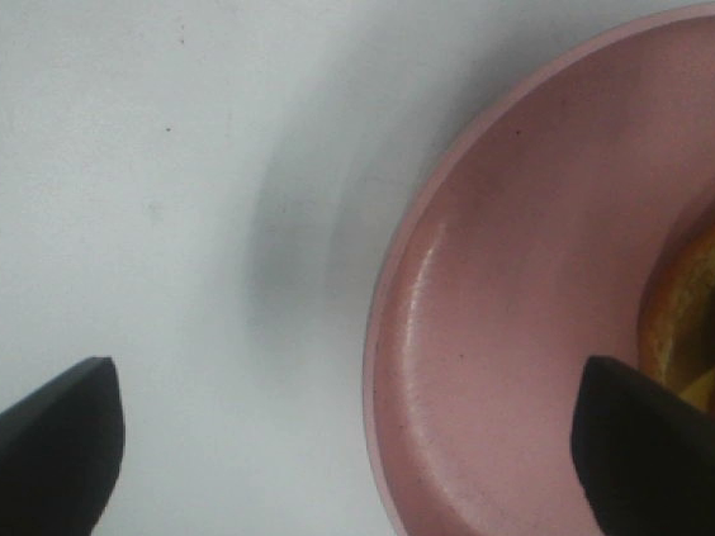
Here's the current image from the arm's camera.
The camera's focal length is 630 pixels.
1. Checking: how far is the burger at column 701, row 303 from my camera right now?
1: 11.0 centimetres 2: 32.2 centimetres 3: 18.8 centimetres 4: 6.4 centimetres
3
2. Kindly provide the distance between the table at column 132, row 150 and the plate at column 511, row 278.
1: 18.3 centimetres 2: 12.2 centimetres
2
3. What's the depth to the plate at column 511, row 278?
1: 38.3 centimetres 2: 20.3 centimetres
2
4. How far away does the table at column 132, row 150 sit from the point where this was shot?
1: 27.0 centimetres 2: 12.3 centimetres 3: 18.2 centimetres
3
